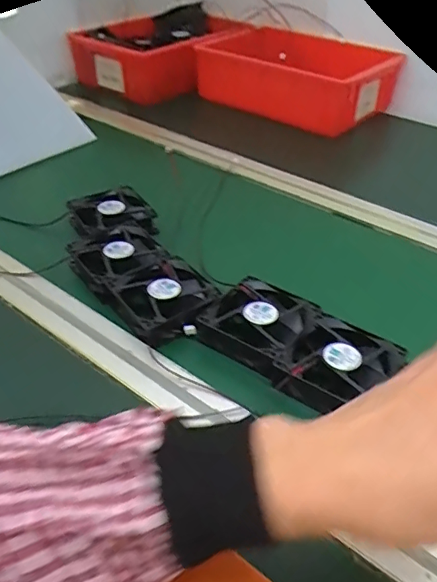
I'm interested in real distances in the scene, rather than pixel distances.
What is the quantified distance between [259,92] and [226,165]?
0.213m

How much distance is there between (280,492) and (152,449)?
0.059m

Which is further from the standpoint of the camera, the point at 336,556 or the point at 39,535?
the point at 336,556

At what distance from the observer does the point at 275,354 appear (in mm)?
408

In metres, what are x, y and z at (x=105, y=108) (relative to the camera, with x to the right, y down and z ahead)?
(-0.191, -0.310, 0.902)

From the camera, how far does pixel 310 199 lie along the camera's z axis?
0.639 m

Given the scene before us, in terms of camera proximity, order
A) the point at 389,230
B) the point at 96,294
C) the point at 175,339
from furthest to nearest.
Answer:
1. the point at 389,230
2. the point at 96,294
3. the point at 175,339

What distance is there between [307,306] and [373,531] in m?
0.252

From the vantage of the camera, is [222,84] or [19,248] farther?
[222,84]

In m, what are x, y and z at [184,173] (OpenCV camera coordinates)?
(-0.043, -0.149, 0.672)

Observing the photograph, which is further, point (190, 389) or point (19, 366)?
point (19, 366)

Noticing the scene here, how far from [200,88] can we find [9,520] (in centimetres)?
78.7

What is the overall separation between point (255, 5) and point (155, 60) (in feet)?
0.815

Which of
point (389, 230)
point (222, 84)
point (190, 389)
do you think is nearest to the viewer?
point (190, 389)

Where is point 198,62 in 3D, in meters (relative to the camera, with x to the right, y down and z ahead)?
(-0.032, -0.369, 0.856)

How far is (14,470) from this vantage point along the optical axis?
0.759 feet

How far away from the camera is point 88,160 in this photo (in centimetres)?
79.9

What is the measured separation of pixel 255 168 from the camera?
0.698 metres

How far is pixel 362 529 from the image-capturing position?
0.219m

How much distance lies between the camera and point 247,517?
0.242 meters

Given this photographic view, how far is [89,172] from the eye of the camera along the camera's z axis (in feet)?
2.704

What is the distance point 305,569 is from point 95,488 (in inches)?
7.95

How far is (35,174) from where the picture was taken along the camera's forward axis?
728mm
